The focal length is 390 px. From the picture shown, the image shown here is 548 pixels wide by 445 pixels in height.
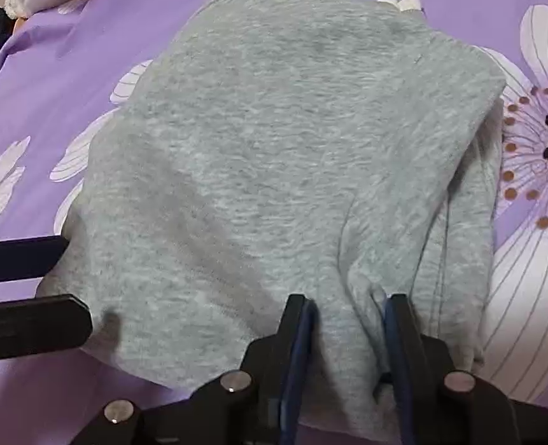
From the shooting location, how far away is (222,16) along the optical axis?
0.21 m

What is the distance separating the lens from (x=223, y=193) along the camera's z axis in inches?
6.14

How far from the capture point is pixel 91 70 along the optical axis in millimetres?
421

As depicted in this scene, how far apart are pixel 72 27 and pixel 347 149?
537 mm

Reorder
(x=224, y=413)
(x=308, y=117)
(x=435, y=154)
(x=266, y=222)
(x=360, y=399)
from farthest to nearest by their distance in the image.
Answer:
(x=308, y=117) → (x=266, y=222) → (x=435, y=154) → (x=360, y=399) → (x=224, y=413)

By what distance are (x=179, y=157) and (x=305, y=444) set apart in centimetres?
12.5

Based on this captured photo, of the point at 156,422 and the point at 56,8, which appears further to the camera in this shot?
the point at 56,8

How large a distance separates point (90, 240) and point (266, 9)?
15.4cm

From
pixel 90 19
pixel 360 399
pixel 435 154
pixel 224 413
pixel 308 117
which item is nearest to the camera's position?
pixel 224 413

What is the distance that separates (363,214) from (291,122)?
0.197 feet

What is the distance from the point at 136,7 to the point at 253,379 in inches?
18.94

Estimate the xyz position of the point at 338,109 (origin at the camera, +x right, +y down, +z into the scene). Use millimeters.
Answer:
(27, -49, 164)

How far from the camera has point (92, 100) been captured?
0.37m

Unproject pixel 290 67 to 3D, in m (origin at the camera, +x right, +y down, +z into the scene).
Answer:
(0.006, -0.075, 0.180)

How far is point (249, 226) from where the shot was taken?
0.15 m

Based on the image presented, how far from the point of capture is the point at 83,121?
1.150 feet

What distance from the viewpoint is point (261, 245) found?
0.14 meters

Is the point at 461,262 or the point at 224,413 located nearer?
the point at 224,413

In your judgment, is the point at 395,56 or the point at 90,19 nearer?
the point at 395,56

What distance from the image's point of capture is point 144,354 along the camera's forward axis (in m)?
0.13

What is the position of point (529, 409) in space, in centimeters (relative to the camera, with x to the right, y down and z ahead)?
(5.1, 4.1, 6.2)

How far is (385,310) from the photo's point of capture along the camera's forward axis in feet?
0.36

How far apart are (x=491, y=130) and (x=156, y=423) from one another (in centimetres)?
15.4
